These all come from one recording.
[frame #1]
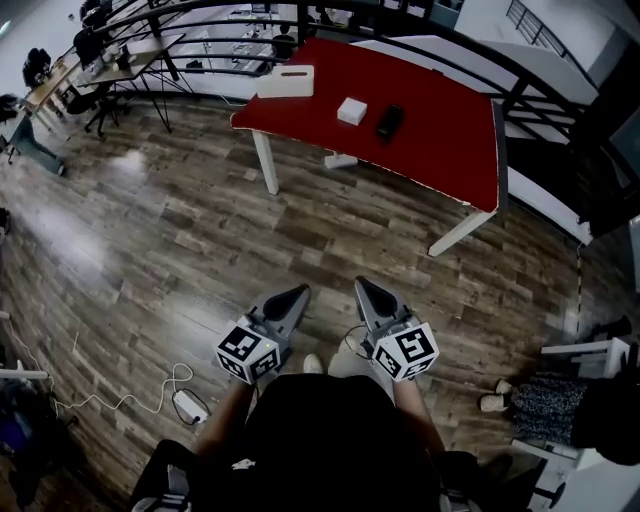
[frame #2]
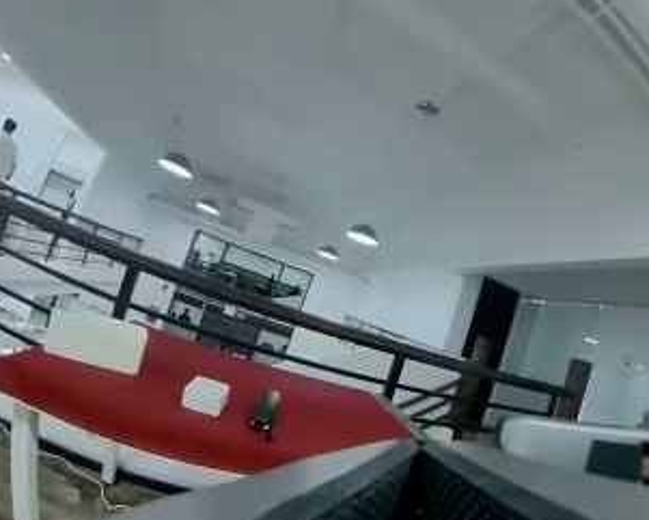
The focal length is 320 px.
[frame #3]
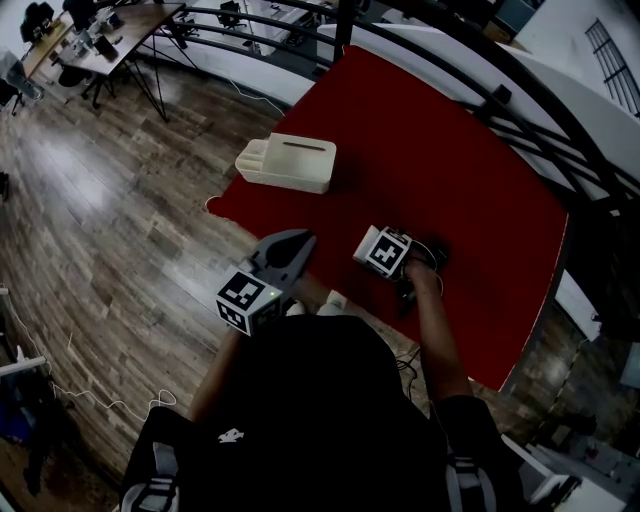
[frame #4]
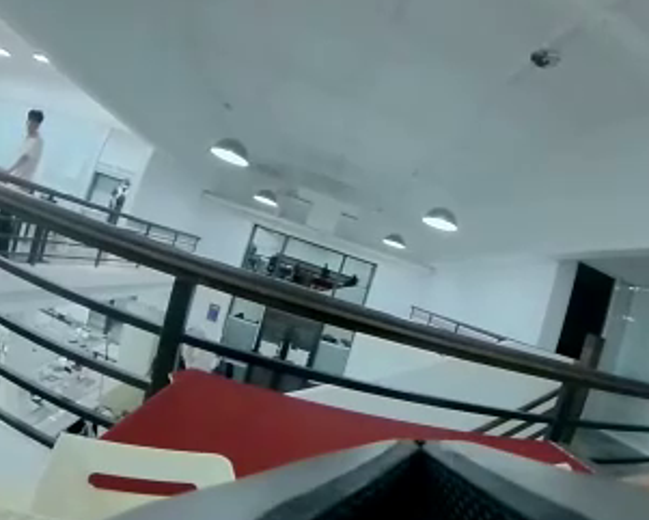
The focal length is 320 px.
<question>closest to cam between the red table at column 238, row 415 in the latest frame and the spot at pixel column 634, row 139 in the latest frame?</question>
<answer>the red table at column 238, row 415 in the latest frame</answer>
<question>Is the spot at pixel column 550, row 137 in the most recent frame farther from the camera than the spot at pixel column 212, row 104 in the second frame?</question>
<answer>no</answer>
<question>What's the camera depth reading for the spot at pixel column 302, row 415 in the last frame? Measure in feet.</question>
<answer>2.5 ft</answer>
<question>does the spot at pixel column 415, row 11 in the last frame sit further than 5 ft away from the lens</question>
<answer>yes</answer>
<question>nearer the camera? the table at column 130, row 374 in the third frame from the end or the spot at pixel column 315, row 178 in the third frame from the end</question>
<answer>the table at column 130, row 374 in the third frame from the end</answer>
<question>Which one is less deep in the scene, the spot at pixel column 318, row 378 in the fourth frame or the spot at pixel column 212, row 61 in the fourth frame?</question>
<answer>the spot at pixel column 318, row 378 in the fourth frame</answer>
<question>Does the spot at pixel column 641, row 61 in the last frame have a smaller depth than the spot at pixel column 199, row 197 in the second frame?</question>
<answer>yes</answer>
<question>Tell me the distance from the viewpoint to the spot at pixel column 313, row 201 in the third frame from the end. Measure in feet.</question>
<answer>22.7 ft</answer>
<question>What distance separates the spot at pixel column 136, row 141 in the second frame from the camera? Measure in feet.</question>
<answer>21.2 ft</answer>
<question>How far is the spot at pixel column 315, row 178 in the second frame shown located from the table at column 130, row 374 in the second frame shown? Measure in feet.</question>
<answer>18.0 ft</answer>
